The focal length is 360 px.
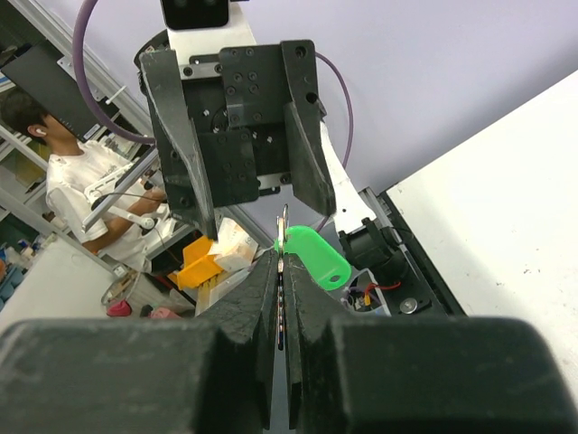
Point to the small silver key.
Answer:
(284,233)

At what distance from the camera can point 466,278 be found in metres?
0.578

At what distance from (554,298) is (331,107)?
1.775ft

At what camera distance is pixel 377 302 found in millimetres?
646

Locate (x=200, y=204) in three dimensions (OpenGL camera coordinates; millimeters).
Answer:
(-43, 5, -177)

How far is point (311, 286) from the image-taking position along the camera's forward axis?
10.4 centimetres

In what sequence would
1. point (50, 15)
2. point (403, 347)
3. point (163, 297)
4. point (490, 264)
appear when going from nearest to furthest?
1. point (403, 347)
2. point (490, 264)
3. point (50, 15)
4. point (163, 297)

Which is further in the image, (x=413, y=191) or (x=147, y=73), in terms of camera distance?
(x=413, y=191)

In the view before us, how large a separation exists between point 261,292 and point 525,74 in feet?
3.032

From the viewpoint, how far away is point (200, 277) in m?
1.068

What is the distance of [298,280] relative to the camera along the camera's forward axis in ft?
0.357

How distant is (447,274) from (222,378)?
631mm

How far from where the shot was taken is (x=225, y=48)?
22.5 cm

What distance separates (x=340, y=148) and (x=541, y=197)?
0.414 metres

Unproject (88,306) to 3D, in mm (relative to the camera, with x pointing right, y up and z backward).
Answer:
(-1397, -636, -2486)

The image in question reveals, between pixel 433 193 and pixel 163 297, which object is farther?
pixel 163 297

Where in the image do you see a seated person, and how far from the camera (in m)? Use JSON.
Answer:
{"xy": [68, 193], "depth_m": 1.383}

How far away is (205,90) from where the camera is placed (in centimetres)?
23.6

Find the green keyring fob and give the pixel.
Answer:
[313,256]

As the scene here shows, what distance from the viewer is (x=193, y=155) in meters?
0.186
